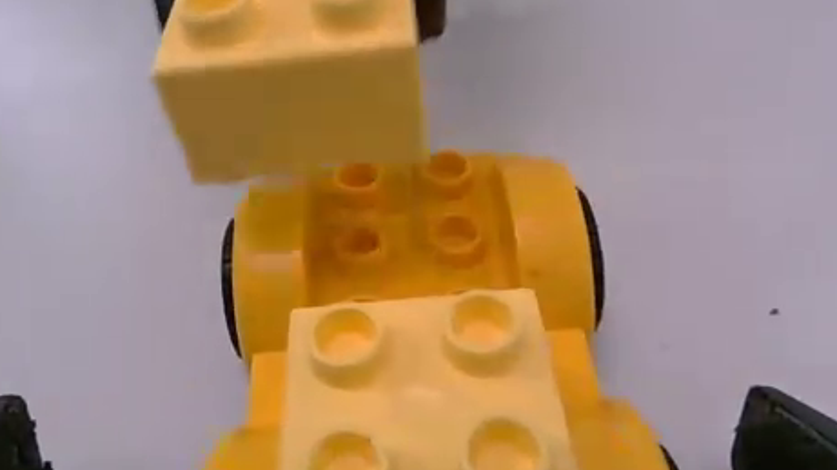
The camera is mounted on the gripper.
Should the jaws be shifted right to match up with the four-stud block?

no

how far in front of the tool tip is the four-stud block, along the approach
Use centimetres.

1.2 cm

up/down in my cam frame to face the four-stud block

up

